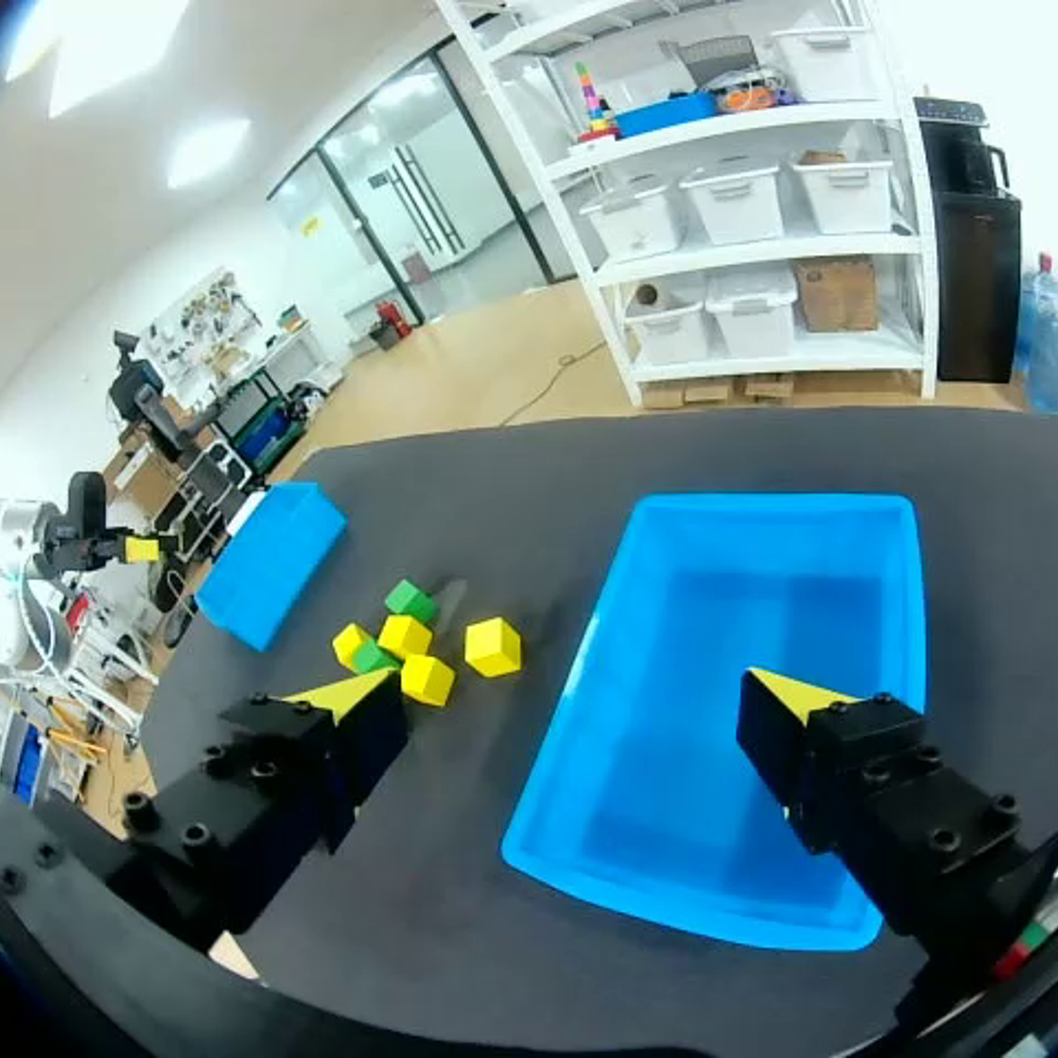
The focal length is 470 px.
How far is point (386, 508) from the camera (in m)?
0.565
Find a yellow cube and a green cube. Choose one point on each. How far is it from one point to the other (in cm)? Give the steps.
Yellow cube: at (492, 644), depth ≈ 31.6 cm
Green cube: at (408, 600), depth ≈ 38.5 cm
Gap across the image ≈ 9.2 cm
Depth gap = 38.5 − 31.6 = 6.9 cm
Straight-line distance = √(gap across the image² + depth gap²) = √(9.2² + 6.9²) = 11.5 cm
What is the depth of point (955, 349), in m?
1.099
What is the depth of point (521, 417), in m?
2.028
